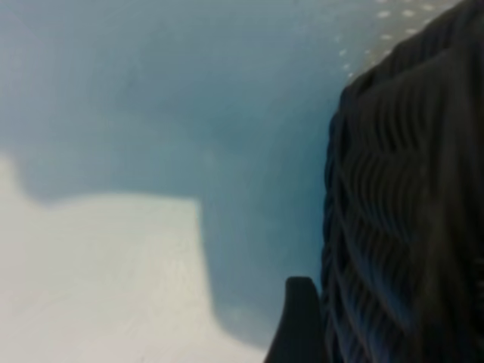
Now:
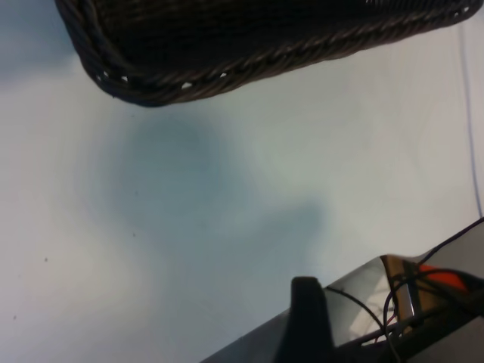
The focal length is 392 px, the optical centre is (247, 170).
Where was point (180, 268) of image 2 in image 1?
out of view
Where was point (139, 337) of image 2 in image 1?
out of view
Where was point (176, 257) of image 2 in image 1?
out of view
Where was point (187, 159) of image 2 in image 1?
out of view
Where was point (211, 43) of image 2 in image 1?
out of view
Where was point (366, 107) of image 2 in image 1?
out of view
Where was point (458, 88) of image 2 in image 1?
out of view
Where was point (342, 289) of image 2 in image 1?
out of view
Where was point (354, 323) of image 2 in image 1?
out of view
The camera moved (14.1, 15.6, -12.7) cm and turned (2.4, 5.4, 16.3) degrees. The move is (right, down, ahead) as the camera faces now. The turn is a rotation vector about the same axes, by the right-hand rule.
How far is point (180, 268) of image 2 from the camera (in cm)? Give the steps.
In image 1: out of view, so can't triangulate
Depth ~ 30.7 cm
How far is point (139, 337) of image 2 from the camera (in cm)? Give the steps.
In image 1: out of view, so can't triangulate
Depth ~ 29.6 cm
